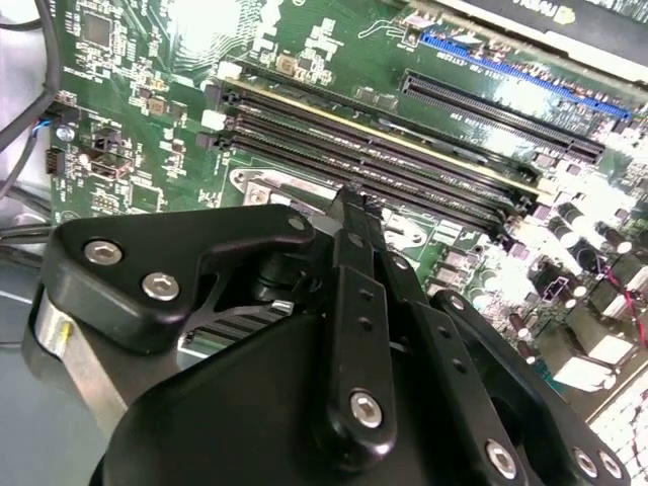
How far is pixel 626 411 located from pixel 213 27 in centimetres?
25.7

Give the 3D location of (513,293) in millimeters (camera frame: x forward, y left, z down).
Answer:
(215, -103, 28)

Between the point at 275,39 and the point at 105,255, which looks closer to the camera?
the point at 105,255

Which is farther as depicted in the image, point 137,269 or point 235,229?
point 235,229

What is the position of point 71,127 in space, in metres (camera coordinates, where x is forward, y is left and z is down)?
(0.194, 0.122, -0.056)

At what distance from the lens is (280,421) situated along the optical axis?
0.205 ft

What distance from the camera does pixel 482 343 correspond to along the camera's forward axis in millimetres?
106

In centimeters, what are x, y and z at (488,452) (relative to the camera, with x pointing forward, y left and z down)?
(6.4, -2.7, 3.4)

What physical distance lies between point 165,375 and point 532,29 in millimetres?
112

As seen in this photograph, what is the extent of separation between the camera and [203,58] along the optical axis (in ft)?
0.567

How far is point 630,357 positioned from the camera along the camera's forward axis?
194 millimetres

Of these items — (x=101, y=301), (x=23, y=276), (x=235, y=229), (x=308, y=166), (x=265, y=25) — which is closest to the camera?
(x=101, y=301)

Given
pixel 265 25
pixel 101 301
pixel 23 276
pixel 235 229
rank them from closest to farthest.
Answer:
pixel 101 301 → pixel 235 229 → pixel 265 25 → pixel 23 276

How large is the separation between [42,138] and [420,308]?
0.718 ft

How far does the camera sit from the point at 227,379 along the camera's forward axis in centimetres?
6.5

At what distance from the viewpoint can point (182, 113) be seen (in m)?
0.185

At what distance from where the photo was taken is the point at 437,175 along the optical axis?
0.614ft

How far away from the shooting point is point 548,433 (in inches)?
3.26

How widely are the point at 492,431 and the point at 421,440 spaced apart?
0.012 metres

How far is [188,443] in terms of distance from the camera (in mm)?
53

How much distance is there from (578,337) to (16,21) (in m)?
0.306

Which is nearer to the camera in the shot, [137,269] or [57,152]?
[137,269]
